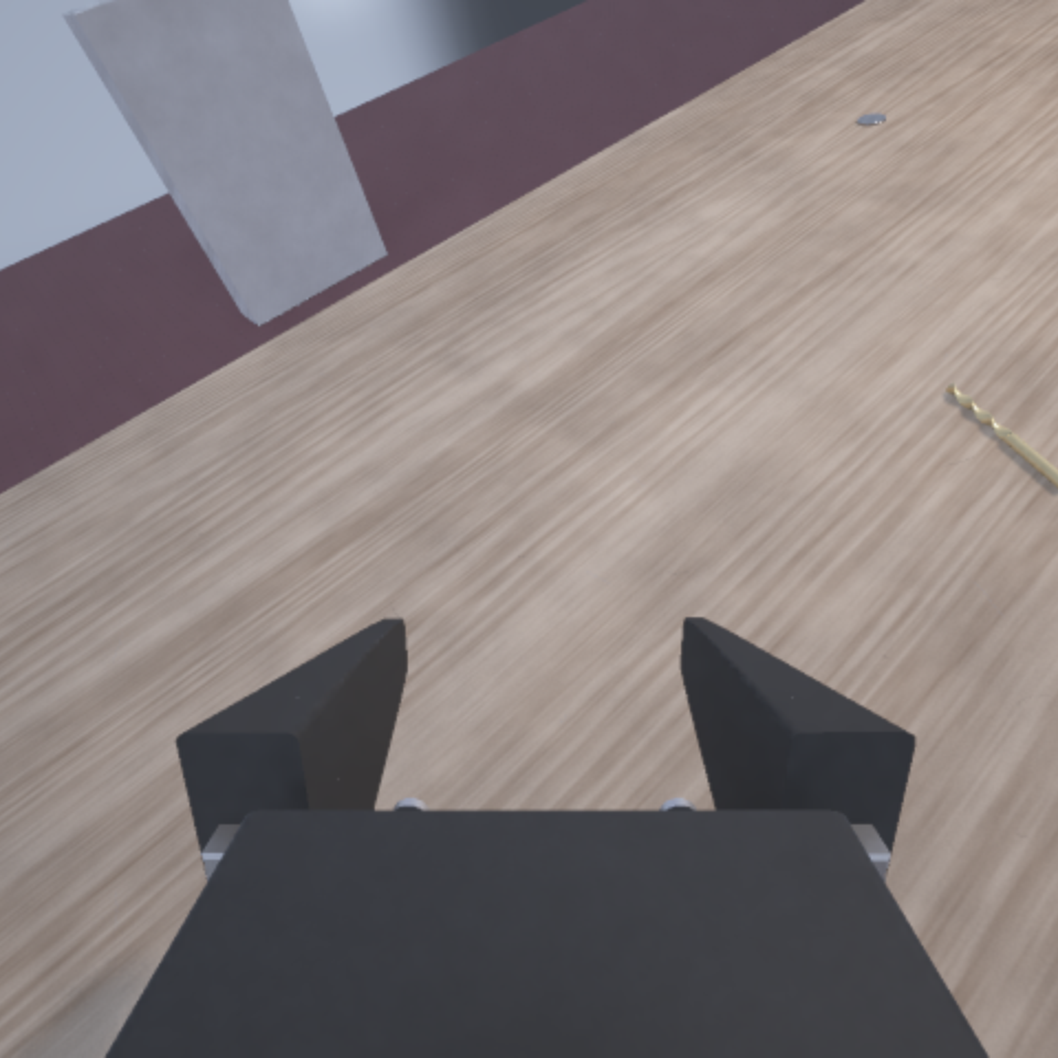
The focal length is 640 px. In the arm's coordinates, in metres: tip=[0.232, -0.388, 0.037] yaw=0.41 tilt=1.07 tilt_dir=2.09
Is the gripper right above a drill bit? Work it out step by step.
Drill bit: pixel (1015, 441)
Spot straight below the gripper: (594, 775)
Error right in the picture ≈ 0.180 m
Error up in the picture ≈ 0.121 m
Picture right, in the arm's axes = (cos(yaw), sin(yaw)) = (cos(0.41), sin(0.41)) = (0.917, 0.399)
Picture up, in the arm's axes = (-sin(yaw), cos(yaw)) = (-0.399, 0.917)
Move = error right · picture right + error up · picture up = 0.180 · (0.917, 0.399) + 0.121 · (-0.399, 0.917) = (0.117, 0.183) m
Target = tip + move = (0.232, -0.388) + (0.117, 0.183) = (0.349, -0.205) m
Distance to move = √(0.117² + 0.183²) = 0.217 m
Lined up (within 0.02 m)? 0.217 ≥ 0.02, so no
